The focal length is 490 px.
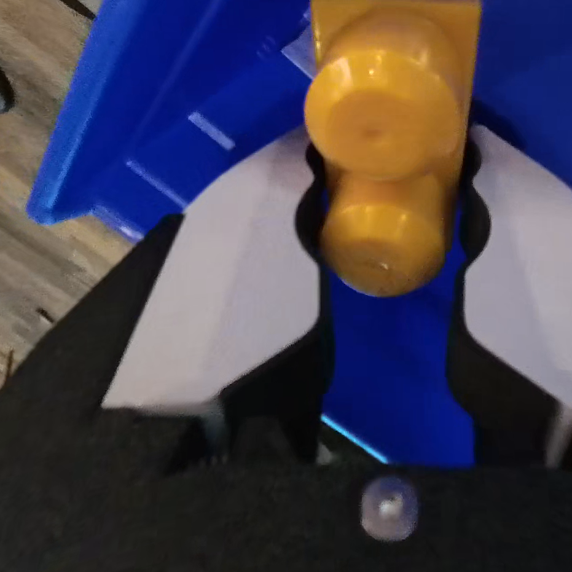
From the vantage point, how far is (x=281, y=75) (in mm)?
174

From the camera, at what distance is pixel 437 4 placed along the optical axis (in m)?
0.079

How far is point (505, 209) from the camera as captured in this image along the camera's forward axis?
8.9 cm

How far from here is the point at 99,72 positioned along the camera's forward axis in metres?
0.092

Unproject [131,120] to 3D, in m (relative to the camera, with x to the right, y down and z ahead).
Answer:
(-0.036, -0.041, 0.122)

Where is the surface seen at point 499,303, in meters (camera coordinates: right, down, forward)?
(0.033, 0.003, 0.074)

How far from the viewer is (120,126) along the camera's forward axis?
12.1cm

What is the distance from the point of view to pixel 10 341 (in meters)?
3.206

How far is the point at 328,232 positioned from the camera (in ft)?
0.335

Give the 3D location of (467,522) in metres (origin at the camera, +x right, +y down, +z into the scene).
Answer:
(0.019, 0.022, 0.053)

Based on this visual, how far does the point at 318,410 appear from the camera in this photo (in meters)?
0.156

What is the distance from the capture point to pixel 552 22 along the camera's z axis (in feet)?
0.420
